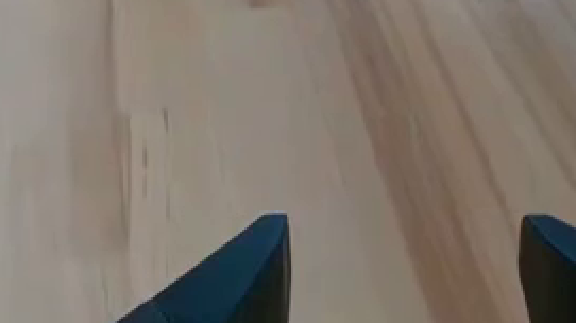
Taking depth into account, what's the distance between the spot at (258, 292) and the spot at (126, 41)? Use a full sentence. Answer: Taking depth into account, the spot at (258, 292) and the spot at (126, 41) are 11.4 inches apart.
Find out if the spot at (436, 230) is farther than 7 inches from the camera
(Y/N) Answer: Y
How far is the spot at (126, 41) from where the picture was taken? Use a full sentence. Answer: Relative to the camera, the spot at (126, 41) sits at a depth of 13.8 inches.
